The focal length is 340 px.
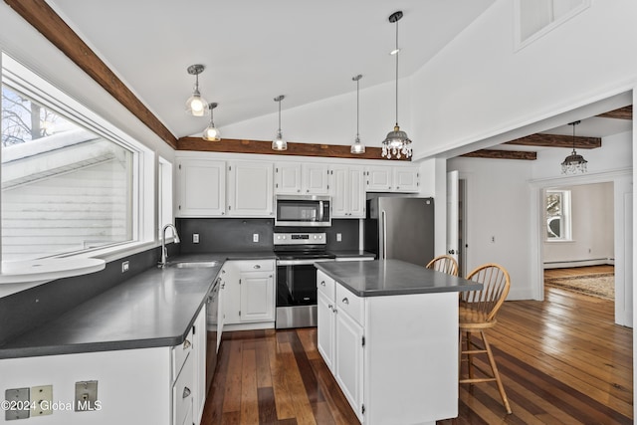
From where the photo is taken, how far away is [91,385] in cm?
126

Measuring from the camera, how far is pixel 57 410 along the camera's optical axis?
1.23 m

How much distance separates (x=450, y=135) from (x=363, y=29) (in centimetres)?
164

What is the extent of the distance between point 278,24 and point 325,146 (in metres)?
2.39

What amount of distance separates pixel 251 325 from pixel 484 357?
2.49 m

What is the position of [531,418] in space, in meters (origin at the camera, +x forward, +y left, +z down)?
(2.22, -1.41, 1.36)

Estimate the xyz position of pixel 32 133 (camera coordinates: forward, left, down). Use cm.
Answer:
(173, 147, -40)

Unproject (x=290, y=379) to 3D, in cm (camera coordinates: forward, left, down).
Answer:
(275, 23, 136)

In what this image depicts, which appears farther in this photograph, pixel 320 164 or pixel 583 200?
pixel 583 200

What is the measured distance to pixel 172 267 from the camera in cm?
325

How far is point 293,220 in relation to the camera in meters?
4.30

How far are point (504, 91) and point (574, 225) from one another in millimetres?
7656

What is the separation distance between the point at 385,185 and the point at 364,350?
115 inches

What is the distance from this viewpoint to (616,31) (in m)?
2.00

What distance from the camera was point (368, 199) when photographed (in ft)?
15.3

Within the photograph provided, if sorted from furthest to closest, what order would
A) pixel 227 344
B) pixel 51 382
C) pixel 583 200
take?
pixel 583 200 → pixel 227 344 → pixel 51 382

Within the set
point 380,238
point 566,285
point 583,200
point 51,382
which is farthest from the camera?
point 583,200

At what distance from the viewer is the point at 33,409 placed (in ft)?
3.99

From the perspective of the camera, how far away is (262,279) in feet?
13.0

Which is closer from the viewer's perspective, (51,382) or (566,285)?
(51,382)

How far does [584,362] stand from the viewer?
3096 millimetres

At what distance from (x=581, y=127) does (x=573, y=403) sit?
3.21 metres
